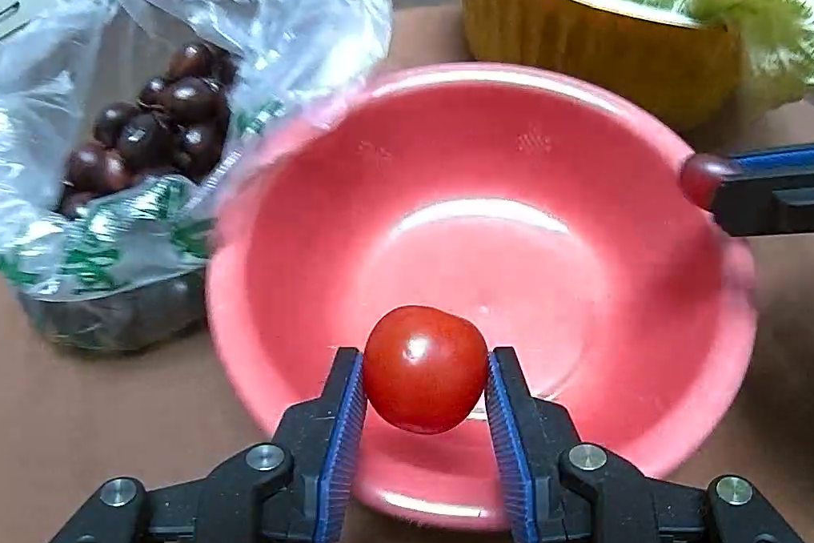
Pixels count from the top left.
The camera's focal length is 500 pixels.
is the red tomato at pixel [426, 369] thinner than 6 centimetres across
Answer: yep
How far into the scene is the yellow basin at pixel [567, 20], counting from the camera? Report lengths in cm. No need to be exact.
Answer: 22 centimetres
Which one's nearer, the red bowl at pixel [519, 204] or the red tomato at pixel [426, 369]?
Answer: the red tomato
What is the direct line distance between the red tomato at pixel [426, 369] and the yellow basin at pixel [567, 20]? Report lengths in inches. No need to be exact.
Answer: 8 inches
